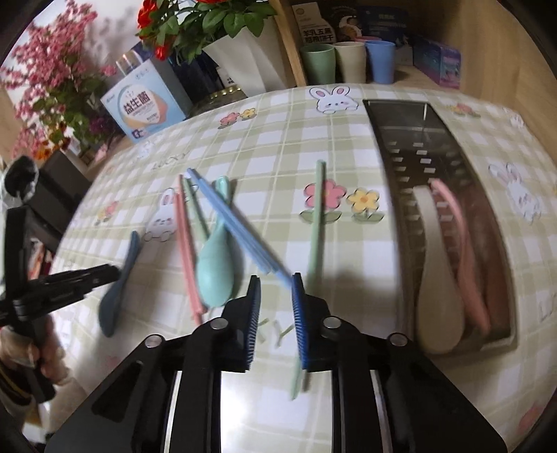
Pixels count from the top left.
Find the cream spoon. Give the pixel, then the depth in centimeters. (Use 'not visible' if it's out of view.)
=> (437,279), 11.6cm
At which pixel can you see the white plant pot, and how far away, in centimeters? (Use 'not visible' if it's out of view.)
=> (244,59), 31.6cm
